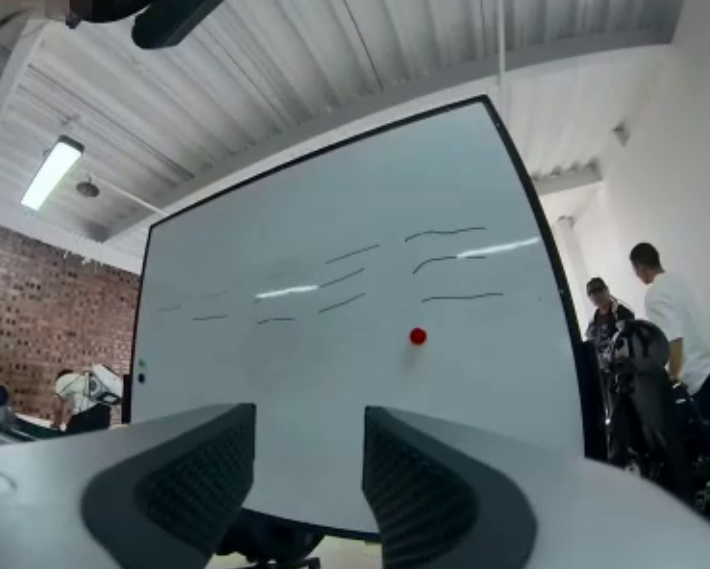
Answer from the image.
Of the spot at (321, 220) and the spot at (579, 224), the lower depth value goes to the spot at (321, 220).
The z-distance from the camera to the spot at (386, 421) is 9.6 centimetres.
Looking at the spot at (83, 309) and the spot at (265, 377), the one further back is the spot at (83, 309).
